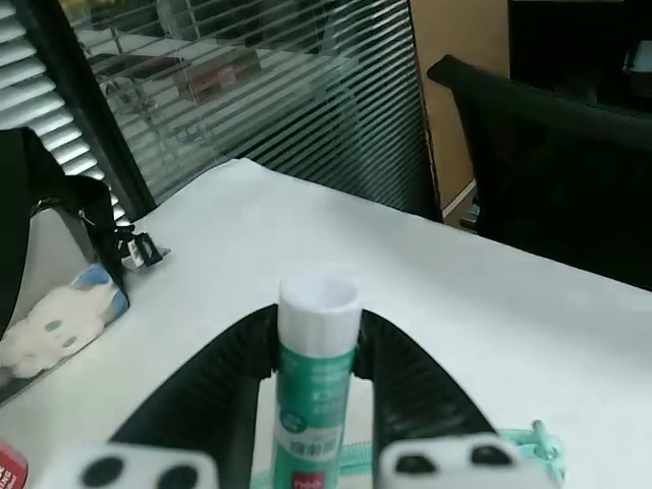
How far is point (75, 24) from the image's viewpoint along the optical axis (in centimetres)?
60.4

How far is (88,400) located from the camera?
0.464m

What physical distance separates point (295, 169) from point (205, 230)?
0.405m

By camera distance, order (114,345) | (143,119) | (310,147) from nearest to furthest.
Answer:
(114,345), (143,119), (310,147)

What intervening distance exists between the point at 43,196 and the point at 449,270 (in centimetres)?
42.5

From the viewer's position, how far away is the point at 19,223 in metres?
0.434

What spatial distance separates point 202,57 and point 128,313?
1.473ft

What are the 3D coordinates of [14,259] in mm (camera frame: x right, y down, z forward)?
(-308, 14, 440)

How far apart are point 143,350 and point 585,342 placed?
44.6cm

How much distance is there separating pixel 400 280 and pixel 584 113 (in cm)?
24.0

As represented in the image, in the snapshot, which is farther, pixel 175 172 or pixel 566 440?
pixel 175 172

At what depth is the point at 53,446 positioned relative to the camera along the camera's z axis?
43.0 cm

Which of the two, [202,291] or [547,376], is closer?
[547,376]

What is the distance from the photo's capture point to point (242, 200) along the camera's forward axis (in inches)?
27.49

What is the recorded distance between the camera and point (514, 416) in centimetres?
38.2

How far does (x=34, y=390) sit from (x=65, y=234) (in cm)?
16.9

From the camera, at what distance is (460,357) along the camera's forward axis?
16.94 inches

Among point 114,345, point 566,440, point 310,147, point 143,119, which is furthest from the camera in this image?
point 310,147

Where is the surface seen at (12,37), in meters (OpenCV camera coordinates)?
(-0.377, -0.242, 0.530)

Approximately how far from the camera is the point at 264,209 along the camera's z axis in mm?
668

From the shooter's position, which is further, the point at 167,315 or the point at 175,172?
the point at 175,172

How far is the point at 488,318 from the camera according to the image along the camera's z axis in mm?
458

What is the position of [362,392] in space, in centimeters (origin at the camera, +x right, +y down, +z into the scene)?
(2.4, 13.4, 41.8)
